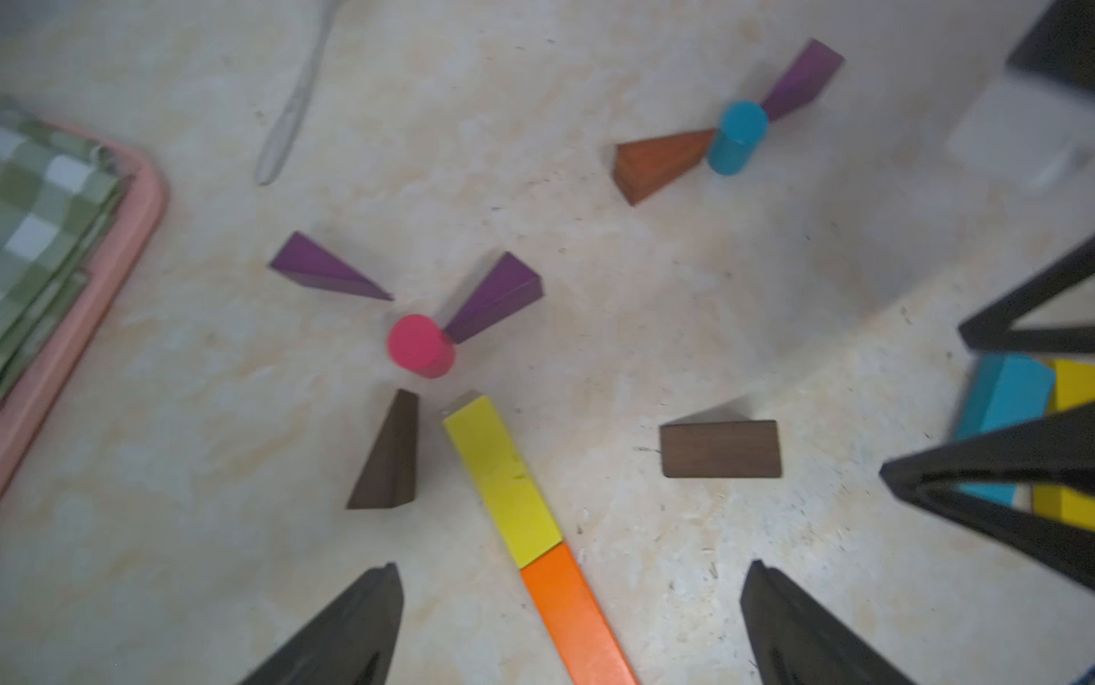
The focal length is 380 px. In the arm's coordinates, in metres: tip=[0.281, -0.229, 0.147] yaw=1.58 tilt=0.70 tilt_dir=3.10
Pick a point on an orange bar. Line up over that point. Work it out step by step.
Orange bar: pixel (556, 586)
Spot straight below the gripper: (552, 514)
Offset right in the image ≈ 0.002 m
Offset up in the image ≈ -0.034 m
Image right, in the arm's axes = (cos(yaw), sin(yaw)) = (cos(1.58), sin(1.58)) = (-0.009, 1.000)
Image up, in the arm's axes = (-sin(yaw), cos(yaw)) = (-1.000, -0.009)
Move = offset right · image right + offset up · image up = 0.002 · (-0.009, 1.000) + (-0.034) · (-1.000, -0.009) = (0.034, 0.002) m
Target = tip + move = (0.281, -0.229) + (0.034, 0.002) = (0.315, -0.227) m
Distance to move = √(0.034² + 0.002²) = 0.034 m
Lined up before moving (within 0.02 m)? 0.034 ≥ 0.02, so no
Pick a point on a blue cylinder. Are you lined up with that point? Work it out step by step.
Blue cylinder: pixel (743, 127)
Spot straight below the gripper: (552, 514)
Offset right in the image ≈ 0.115 m
Offset up in the image ≈ 0.210 m
Image right, in the arm's axes = (cos(yaw), sin(yaw)) = (cos(1.58), sin(1.58)) = (-0.009, 1.000)
Image up, in the arm's axes = (-sin(yaw), cos(yaw)) = (-1.000, -0.009)
Move = offset right · image right + offset up · image up = 0.115 · (-0.009, 1.000) + 0.210 · (-1.000, -0.009) = (-0.211, 0.113) m
Target = tip + move = (0.281, -0.229) + (-0.211, 0.113) = (0.070, -0.116) m
Distance to move = √((-0.211)² + 0.113²) = 0.239 m
Lined up (within 0.02 m)? 0.239 ≥ 0.02, so no
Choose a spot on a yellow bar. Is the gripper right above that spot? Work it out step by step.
Yellow bar: pixel (477, 431)
Spot straight below the gripper: (552, 514)
Offset right in the image ≈ -0.043 m
Offset up in the image ≈ 0.042 m
Image right, in the arm's axes = (cos(yaw), sin(yaw)) = (cos(1.58), sin(1.58)) = (-0.009, 1.000)
Image up, in the arm's axes = (-sin(yaw), cos(yaw)) = (-1.000, -0.009)
Move = offset right · image right + offset up · image up = -0.043 · (-0.009, 1.000) + 0.042 · (-1.000, -0.009) = (-0.042, -0.043) m
Target = tip + move = (0.281, -0.229) + (-0.042, -0.043) = (0.239, -0.272) m
Distance to move = √((-0.042)² + (-0.043)²) = 0.060 m
Lined up (within 0.02 m)? 0.060 ≥ 0.02, so no
